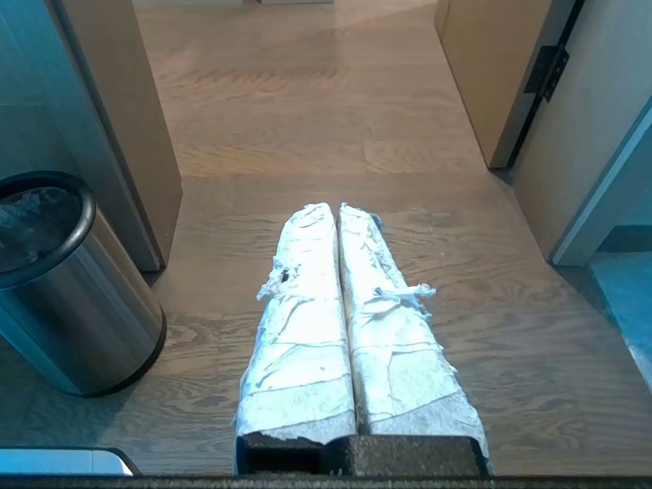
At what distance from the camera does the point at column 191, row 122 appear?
128.6 cm

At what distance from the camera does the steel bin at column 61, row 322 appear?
60.4 cm

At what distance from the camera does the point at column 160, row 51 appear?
154.3 cm

